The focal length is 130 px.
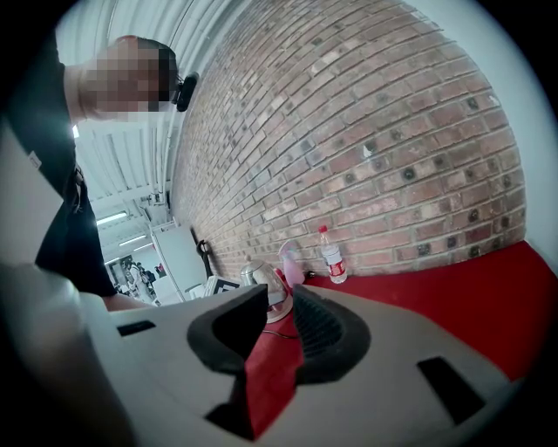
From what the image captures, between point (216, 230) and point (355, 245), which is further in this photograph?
point (216, 230)

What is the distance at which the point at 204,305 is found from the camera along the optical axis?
0.062 metres

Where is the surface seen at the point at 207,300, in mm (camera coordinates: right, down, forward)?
(-43, 49, 69)

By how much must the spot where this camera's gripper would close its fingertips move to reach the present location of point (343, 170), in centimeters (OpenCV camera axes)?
(22.1, -21.9, 27.9)

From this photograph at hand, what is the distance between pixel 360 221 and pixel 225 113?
93.2 centimetres

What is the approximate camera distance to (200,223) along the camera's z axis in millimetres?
1504

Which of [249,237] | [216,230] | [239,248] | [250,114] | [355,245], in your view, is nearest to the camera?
[355,245]

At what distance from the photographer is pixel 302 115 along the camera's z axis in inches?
15.79

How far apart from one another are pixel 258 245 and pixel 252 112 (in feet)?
2.440

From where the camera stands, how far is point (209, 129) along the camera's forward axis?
0.803m

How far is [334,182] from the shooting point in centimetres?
41.7

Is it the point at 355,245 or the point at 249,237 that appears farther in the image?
the point at 249,237

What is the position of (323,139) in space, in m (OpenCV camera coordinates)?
(0.157, -0.279, 0.388)

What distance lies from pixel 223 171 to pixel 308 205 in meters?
0.639

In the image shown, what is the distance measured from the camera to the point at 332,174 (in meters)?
0.412

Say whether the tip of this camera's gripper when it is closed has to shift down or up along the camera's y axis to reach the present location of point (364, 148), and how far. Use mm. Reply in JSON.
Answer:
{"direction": "up", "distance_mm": 271}

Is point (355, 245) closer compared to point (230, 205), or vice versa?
point (355, 245)

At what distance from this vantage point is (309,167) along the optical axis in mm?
456

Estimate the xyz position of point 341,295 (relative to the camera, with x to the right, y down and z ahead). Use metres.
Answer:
(0.047, 0.055, 0.085)

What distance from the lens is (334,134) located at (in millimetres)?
361

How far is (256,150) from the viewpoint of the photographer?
588mm

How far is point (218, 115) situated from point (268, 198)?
696 mm

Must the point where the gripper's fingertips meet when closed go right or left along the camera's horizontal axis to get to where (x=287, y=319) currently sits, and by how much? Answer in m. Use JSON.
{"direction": "right", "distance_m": 0.040}

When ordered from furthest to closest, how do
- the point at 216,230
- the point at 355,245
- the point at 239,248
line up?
1. the point at 216,230
2. the point at 239,248
3. the point at 355,245

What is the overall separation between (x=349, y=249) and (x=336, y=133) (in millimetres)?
408

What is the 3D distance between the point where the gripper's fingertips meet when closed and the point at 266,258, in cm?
72.2

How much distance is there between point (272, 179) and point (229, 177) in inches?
14.48
